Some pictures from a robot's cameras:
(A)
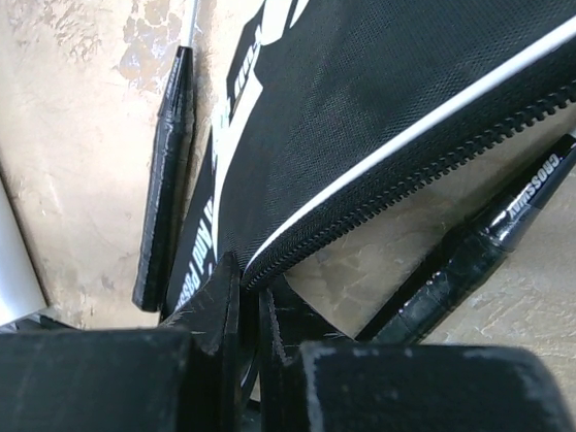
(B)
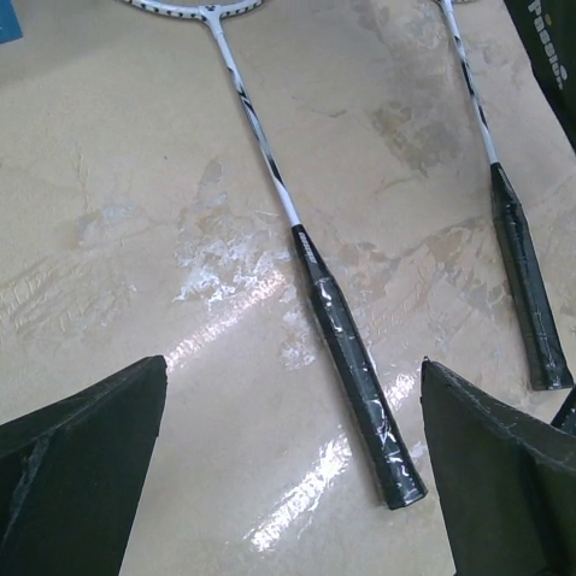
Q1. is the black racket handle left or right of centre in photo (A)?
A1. Left

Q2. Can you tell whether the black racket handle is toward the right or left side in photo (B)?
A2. Right

